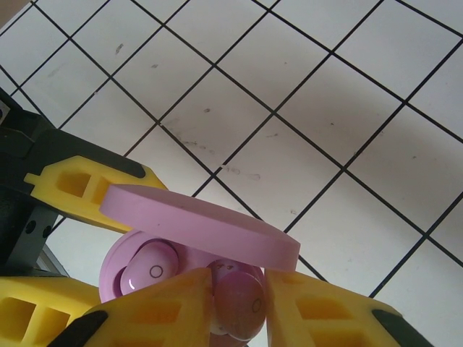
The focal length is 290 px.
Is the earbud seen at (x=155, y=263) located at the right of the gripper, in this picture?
nope
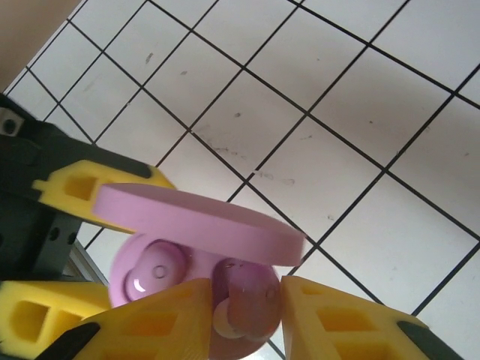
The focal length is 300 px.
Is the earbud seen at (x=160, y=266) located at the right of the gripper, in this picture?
nope
